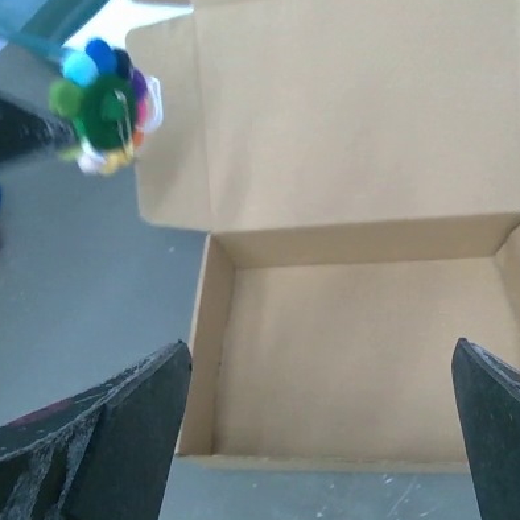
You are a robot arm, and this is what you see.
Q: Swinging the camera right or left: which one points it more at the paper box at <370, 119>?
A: Right
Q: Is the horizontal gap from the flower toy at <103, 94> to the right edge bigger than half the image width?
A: Yes
